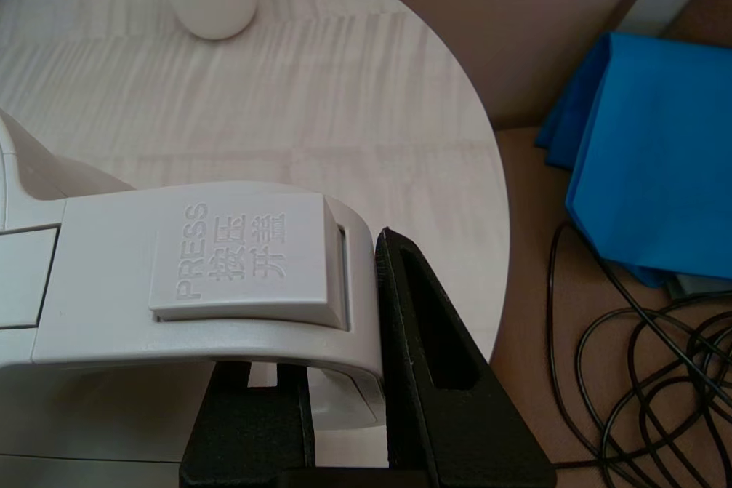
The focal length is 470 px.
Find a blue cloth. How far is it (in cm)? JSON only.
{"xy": [653, 129], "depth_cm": 48.0}
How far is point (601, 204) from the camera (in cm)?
50.0
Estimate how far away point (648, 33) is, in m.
0.538
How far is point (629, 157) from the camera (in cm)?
48.7
